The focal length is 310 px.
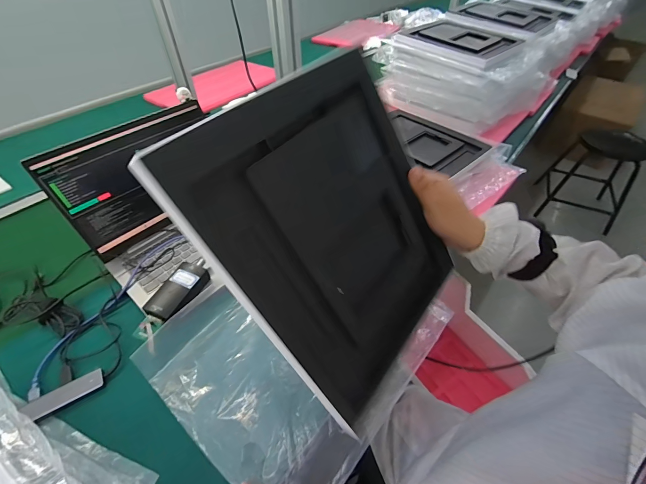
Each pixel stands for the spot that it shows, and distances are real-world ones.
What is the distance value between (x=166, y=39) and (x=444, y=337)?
1.336 metres

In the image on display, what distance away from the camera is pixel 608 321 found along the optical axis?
11.62 inches

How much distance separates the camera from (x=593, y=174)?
1731mm

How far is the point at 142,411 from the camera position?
41.4 centimetres

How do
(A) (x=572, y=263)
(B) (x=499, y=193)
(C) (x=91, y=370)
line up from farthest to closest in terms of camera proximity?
1. (B) (x=499, y=193)
2. (C) (x=91, y=370)
3. (A) (x=572, y=263)

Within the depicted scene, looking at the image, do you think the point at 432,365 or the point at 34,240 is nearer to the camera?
the point at 34,240

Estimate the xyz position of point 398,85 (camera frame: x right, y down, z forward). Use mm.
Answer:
(243, -508, 991)

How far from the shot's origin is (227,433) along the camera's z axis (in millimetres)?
395

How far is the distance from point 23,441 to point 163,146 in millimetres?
410

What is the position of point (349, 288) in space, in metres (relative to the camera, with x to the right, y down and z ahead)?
(0.026, 0.046, 0.299)

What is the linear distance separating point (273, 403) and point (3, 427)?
0.314 m

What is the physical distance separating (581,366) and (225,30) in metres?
1.022

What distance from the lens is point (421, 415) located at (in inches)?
23.06

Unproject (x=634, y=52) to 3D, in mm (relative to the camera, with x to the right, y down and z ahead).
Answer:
(1657, -1008, 1627)

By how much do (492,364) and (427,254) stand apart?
3.187ft

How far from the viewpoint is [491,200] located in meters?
0.673

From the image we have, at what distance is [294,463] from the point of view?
0.377 m

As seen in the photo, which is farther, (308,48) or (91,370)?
(308,48)

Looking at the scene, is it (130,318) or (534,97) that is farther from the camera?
(534,97)

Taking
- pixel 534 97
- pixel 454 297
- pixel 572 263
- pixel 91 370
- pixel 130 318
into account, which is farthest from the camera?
pixel 454 297

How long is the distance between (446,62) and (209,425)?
1.004 meters

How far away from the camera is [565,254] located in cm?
36.0

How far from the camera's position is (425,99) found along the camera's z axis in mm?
949
